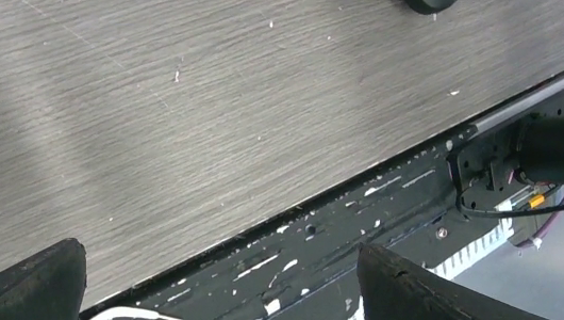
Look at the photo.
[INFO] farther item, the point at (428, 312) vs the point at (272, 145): The point at (272, 145)
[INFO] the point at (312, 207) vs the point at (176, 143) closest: The point at (176, 143)
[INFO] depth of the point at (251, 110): 322 mm
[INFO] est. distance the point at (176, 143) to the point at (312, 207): 122 mm
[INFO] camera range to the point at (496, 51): 453 mm
